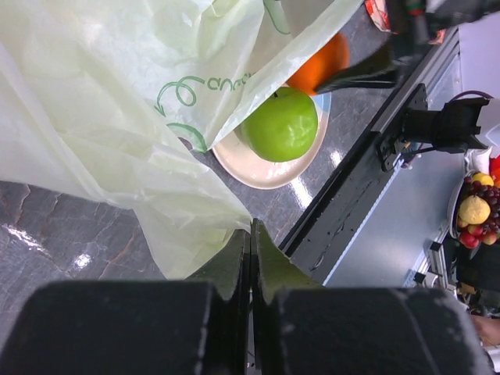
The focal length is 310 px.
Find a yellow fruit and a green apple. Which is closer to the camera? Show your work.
Yellow fruit: at (474, 210), depth ≈ 83.5 cm
Green apple: at (280, 130), depth ≈ 29.5 cm
Depths: 29.5 < 83.5
Closer to the camera: green apple
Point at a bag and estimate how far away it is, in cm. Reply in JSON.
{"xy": [195, 44], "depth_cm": 21.0}
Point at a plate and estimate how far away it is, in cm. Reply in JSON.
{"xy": [255, 172], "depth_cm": 37.5}
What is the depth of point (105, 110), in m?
0.16
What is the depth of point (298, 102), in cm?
29.8
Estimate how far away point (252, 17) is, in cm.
19.9
